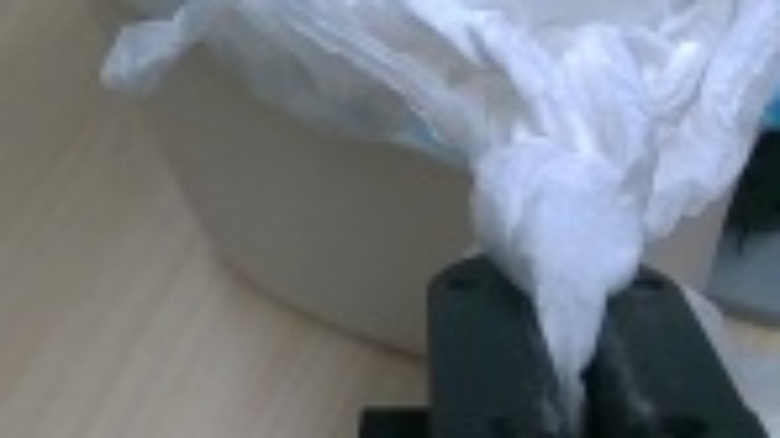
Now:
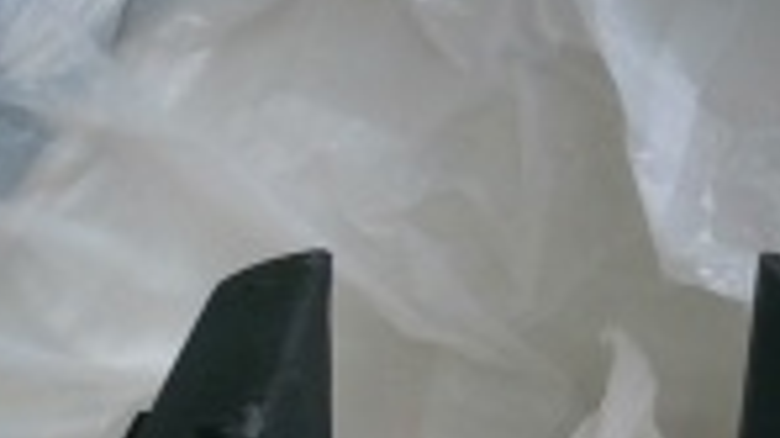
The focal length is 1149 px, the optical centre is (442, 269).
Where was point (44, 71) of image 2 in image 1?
out of view
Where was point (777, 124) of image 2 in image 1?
out of view
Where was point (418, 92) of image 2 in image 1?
out of view
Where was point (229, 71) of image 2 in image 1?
out of view
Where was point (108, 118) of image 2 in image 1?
out of view
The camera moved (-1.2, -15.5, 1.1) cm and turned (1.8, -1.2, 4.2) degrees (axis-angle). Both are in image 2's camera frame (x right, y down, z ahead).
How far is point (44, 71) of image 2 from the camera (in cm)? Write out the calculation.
In image 1: out of view, so can't triangulate
Estimated depth ~ 23.2 cm
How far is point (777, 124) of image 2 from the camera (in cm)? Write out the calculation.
In image 1: out of view, so can't triangulate
Estimated depth ~ 24.8 cm
